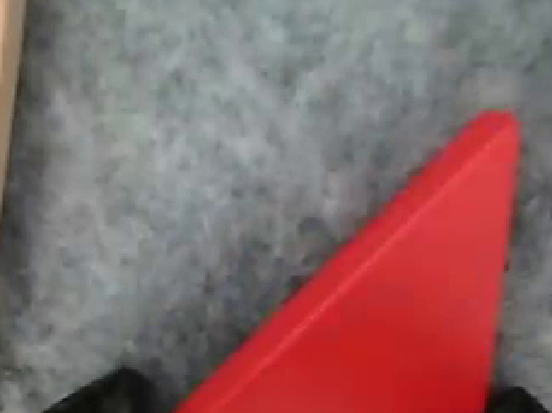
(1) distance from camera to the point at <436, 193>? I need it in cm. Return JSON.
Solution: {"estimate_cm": 10}
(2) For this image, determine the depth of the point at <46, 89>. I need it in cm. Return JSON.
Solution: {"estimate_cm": 9}
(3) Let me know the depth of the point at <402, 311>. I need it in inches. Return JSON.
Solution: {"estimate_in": 4}
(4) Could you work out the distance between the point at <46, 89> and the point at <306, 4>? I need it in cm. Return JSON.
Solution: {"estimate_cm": 3}
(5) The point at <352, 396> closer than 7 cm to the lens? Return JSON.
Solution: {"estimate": false}
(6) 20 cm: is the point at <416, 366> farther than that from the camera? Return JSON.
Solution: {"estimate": false}
